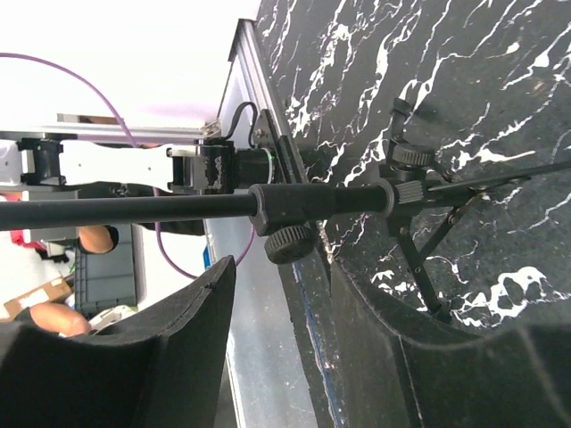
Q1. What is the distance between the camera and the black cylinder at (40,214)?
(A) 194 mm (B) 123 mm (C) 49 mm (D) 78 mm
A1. (B) 123 mm

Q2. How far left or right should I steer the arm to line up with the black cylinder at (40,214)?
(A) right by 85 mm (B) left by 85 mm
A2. (B) left by 85 mm

